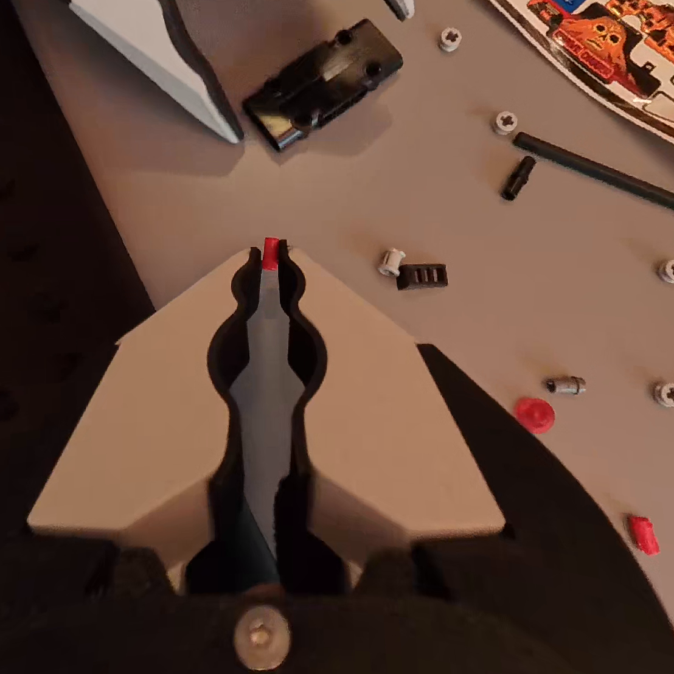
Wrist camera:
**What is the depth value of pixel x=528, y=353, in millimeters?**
176

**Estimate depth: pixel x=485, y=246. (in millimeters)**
178

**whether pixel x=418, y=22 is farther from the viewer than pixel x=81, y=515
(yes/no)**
Yes

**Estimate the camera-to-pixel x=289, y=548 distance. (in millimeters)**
159

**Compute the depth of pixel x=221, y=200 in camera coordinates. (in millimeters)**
168

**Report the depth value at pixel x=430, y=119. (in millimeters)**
181

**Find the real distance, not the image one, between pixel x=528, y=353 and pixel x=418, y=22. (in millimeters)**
129

